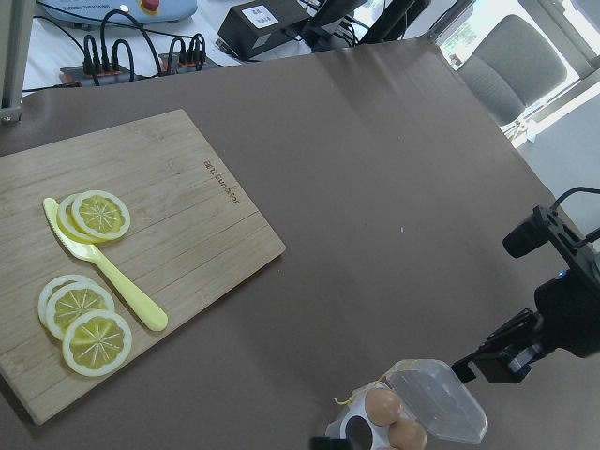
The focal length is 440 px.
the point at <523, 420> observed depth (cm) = 71.4
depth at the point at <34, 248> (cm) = 40.6
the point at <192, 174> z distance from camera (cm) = 55.0
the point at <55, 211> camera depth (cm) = 43.0
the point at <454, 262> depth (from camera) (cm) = 81.7
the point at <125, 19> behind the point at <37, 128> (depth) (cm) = 24.8
